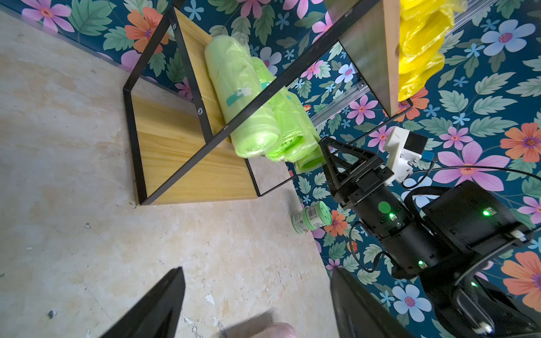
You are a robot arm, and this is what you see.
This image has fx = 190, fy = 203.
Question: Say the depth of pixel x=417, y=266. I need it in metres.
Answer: 0.217

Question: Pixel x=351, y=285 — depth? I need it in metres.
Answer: 0.078

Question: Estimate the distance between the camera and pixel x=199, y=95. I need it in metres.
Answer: 0.209

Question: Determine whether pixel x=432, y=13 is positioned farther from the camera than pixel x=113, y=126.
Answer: No.

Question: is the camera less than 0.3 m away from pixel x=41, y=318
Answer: Yes.

